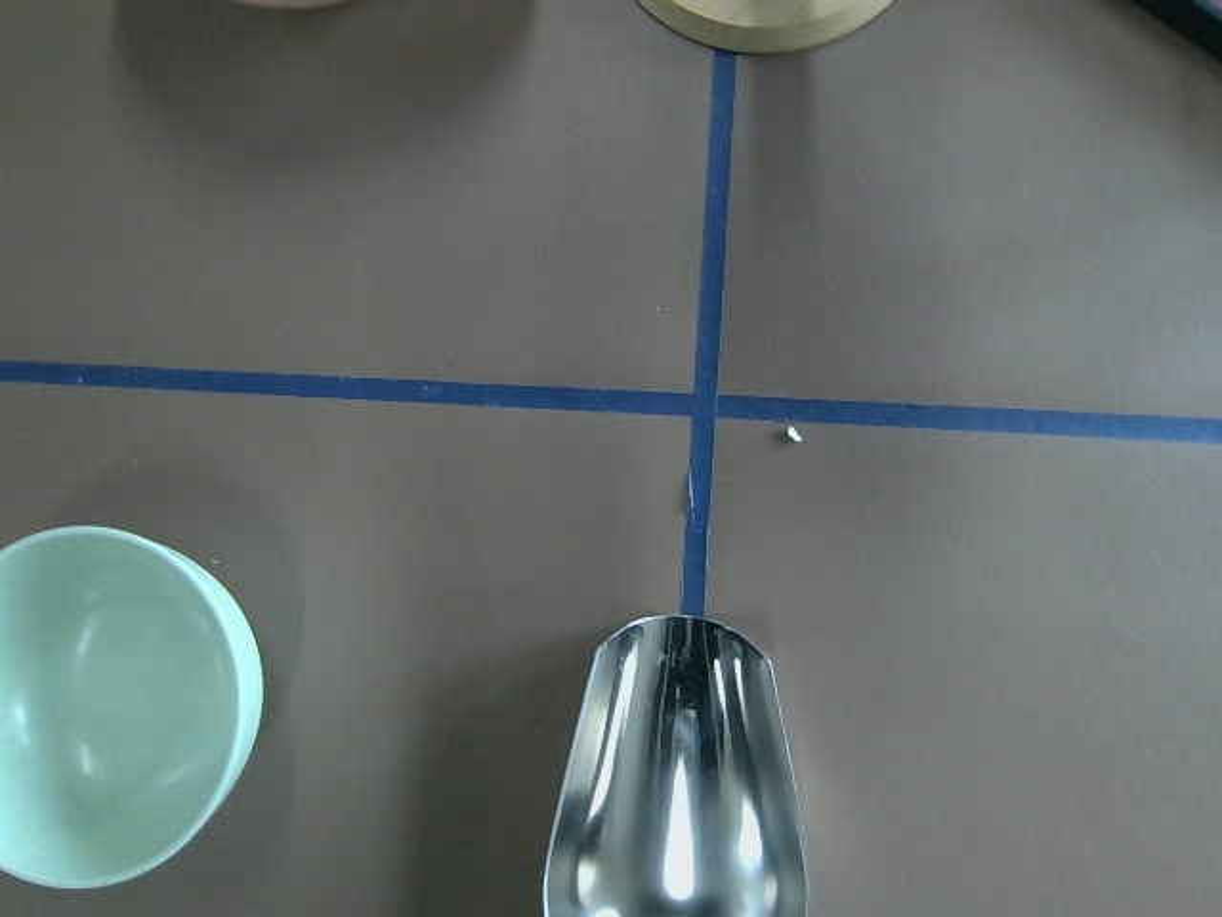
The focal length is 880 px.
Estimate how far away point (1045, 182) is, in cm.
37.4
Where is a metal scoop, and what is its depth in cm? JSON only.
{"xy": [676, 812], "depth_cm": 33.9}
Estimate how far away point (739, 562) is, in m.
0.372
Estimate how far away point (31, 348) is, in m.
0.413
